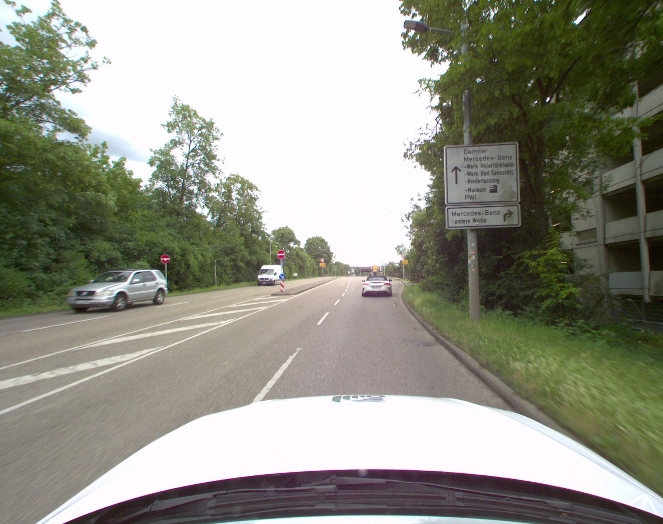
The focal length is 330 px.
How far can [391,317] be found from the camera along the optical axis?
10.4m

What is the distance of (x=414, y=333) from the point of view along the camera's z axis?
25.3ft

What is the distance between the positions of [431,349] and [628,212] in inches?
772

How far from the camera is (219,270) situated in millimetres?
34214

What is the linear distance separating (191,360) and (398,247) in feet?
197

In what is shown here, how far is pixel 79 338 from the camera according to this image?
7976mm

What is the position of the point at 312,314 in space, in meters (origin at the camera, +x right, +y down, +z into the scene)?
(-0.63, 1.80, 11.24)

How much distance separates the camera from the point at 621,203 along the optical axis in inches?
701

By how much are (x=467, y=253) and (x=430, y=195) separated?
2.83 m

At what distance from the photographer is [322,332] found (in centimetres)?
807

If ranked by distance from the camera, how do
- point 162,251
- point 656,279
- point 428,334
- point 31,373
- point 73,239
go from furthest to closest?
point 162,251, point 73,239, point 656,279, point 428,334, point 31,373

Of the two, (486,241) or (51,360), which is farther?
(486,241)

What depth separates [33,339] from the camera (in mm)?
7928

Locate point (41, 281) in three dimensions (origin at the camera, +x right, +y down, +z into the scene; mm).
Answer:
(-13188, 899, 15911)

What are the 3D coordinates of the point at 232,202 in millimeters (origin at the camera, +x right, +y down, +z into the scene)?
(-12400, -7434, 42935)

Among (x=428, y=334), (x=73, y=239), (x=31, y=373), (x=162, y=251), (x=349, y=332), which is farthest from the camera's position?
(x=162, y=251)

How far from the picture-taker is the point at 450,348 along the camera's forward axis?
19.3ft

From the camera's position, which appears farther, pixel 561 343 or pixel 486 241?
pixel 486 241

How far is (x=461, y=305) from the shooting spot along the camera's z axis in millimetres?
10599

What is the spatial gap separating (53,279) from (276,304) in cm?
1075

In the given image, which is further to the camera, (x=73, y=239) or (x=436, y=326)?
(x=73, y=239)

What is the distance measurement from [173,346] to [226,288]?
21151 mm

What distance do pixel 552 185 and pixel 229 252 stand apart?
102 ft
